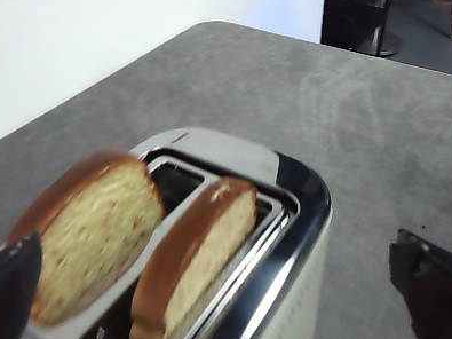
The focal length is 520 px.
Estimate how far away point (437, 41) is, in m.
3.005
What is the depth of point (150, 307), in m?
0.243
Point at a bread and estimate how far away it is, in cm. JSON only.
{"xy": [94, 218], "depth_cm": 30.0}
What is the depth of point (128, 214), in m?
0.325
